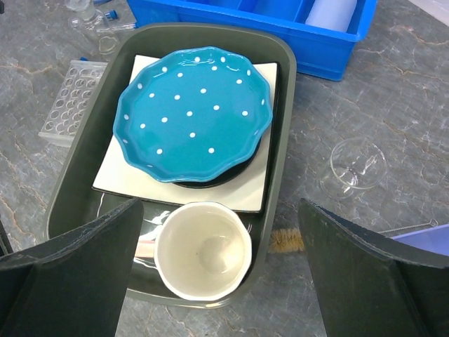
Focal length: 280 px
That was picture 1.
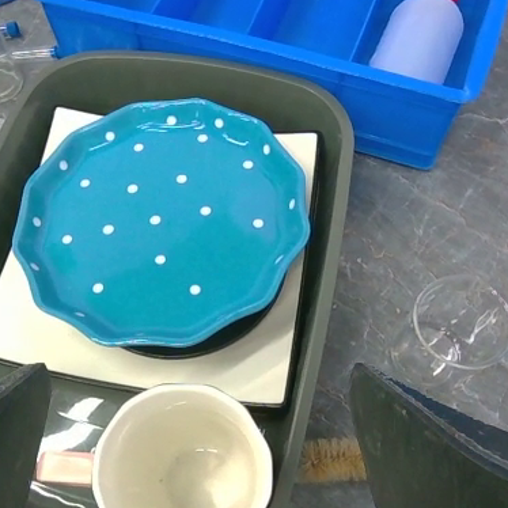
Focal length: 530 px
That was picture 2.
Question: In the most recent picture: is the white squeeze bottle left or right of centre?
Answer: right

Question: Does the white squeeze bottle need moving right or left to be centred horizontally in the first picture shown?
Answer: left

